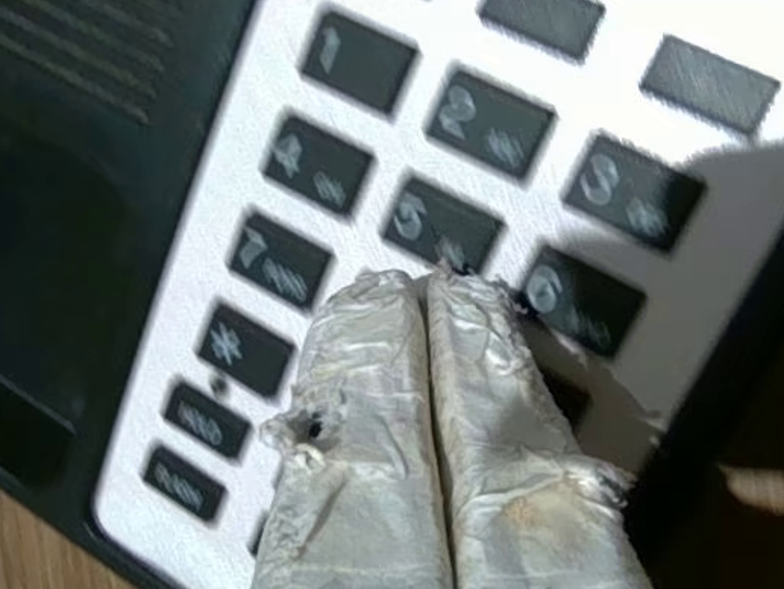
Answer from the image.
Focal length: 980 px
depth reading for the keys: 0.119 metres
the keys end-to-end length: 0.014 metres
